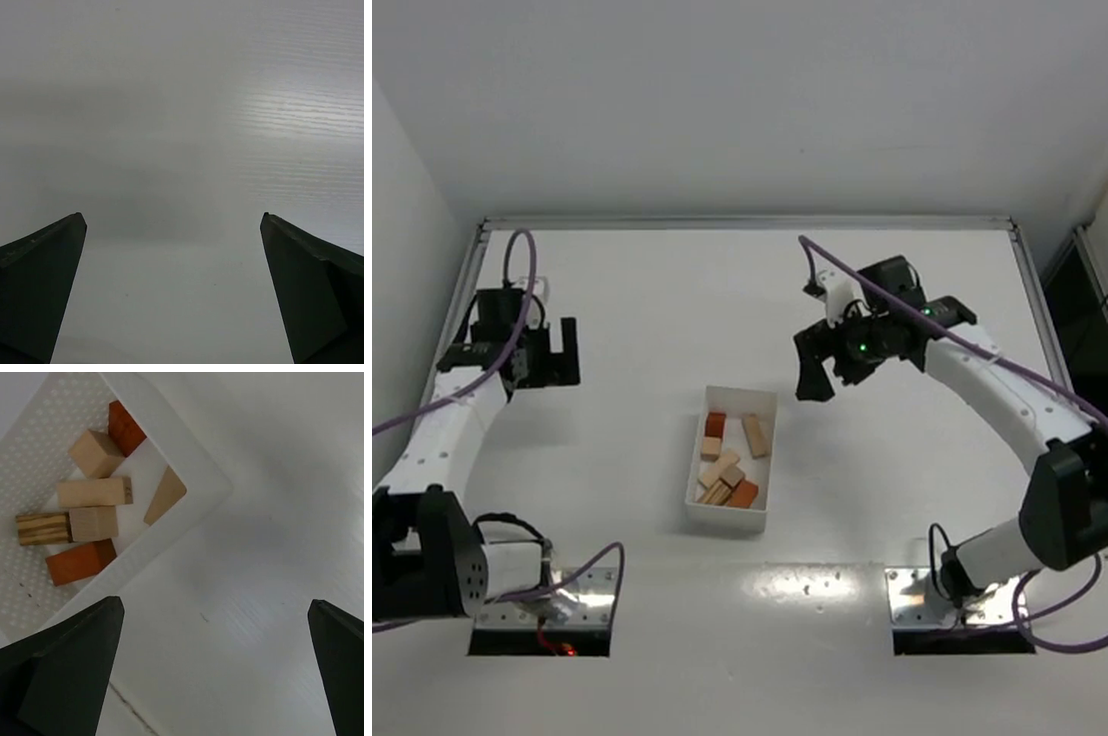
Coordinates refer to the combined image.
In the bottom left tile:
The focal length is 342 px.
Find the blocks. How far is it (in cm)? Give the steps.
Position in the image: (91, 522)
Endpoints: (71, 526), (117, 521)
Apparent size = √((117 − 71)² + (526 − 521)²) = 46 px
True size ≈ 4.2 cm
Depth = focal length × true size / apparent size = 342 × 4.2 / 46 = 31.2 cm
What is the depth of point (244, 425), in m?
0.28
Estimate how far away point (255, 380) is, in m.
0.27
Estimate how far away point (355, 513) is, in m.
0.27
